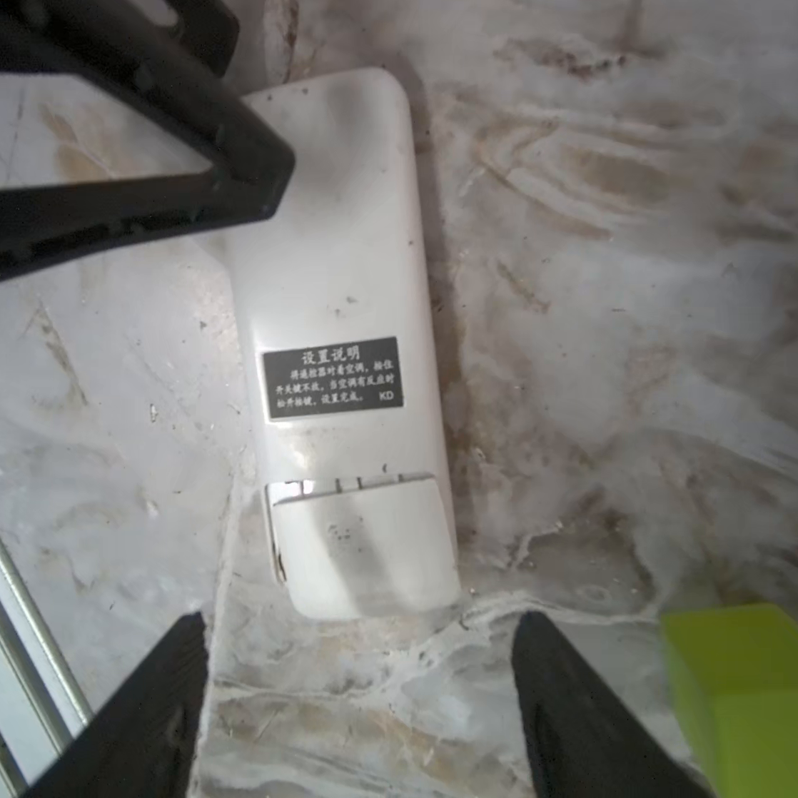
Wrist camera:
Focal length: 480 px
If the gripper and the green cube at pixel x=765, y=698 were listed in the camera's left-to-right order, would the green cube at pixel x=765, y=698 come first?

no

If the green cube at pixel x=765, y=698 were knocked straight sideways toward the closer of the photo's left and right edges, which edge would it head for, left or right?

right

